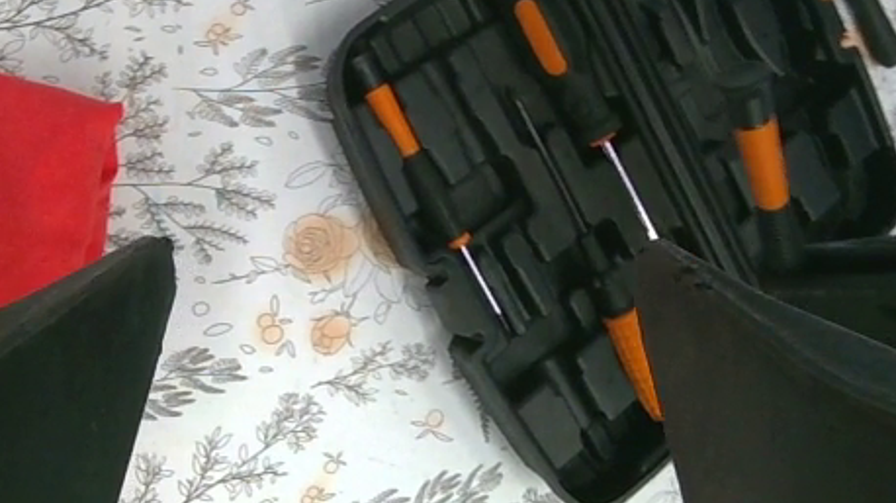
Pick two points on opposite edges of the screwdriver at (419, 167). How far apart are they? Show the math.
True span ≈ 12.4 cm
Edge pixels: (363, 55), (491, 311)
Span in the image = √((491 − 363)² + (311 − 55)²) = 286 px
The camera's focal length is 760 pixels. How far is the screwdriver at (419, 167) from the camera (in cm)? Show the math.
Distance from the camera = focal length × true span / span in the image = 760 × 12.4 / 286 = 33.0 cm
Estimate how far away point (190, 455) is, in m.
0.305
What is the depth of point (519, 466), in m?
0.365
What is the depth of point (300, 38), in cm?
33.6
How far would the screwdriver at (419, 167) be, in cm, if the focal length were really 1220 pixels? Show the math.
Distance from the camera = focal length × true span / span in the image = 1220 × 12.4 / 286 = 52.9 cm
